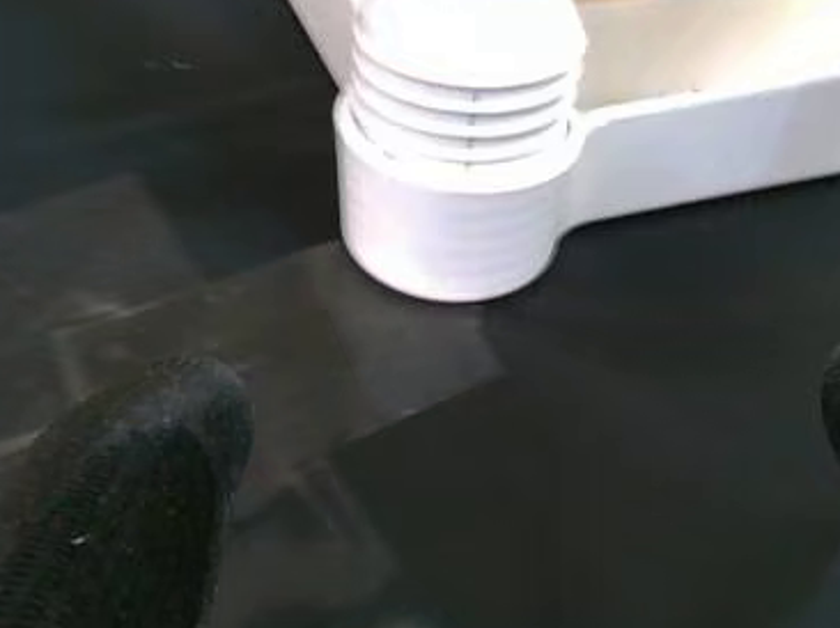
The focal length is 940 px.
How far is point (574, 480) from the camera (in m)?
0.197
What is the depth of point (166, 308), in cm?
22.2
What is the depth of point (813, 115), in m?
0.253
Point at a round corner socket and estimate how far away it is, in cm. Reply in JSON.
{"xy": [441, 232], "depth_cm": 21.5}
